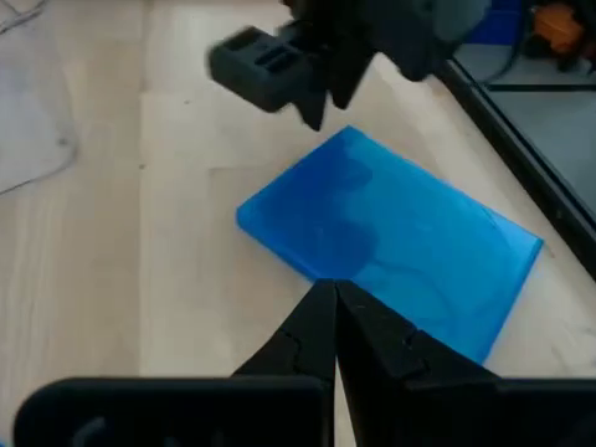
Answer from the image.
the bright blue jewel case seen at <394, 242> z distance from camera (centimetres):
27
